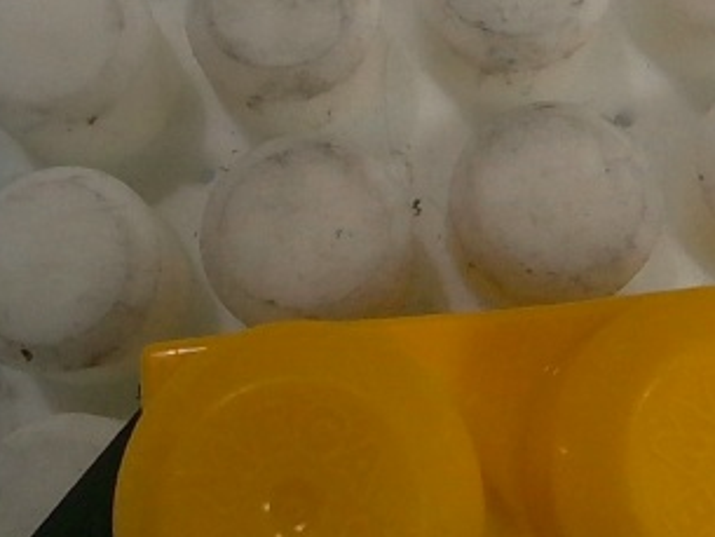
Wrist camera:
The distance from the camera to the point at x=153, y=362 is 7.9 cm.
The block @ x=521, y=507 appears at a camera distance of 7.6 cm.
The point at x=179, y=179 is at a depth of 12.6 cm.
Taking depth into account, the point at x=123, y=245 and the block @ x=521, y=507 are 6.0 cm apart.
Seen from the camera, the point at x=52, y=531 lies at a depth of 7.9 cm.
